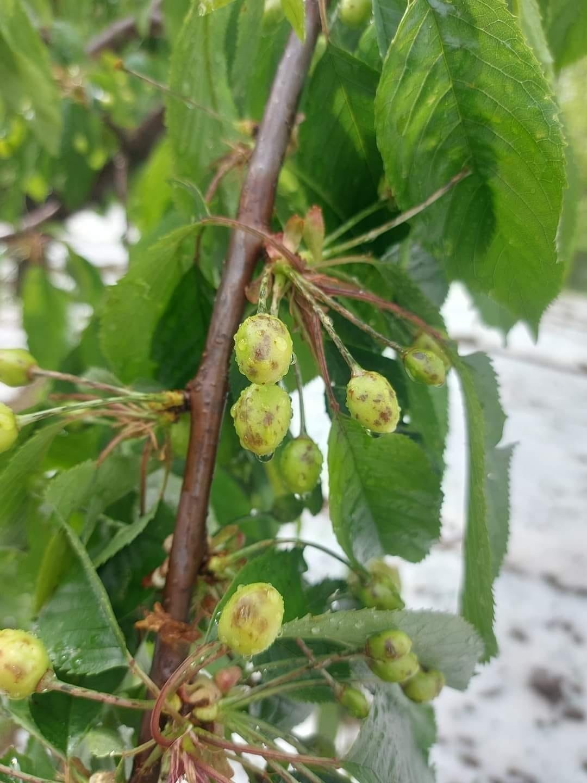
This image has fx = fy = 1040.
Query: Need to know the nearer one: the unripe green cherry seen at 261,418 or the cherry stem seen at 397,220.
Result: unripe green cherry
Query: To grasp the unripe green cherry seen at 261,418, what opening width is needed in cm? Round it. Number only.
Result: 1
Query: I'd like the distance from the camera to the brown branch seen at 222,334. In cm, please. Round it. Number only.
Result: 20
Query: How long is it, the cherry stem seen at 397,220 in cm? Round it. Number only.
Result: 3
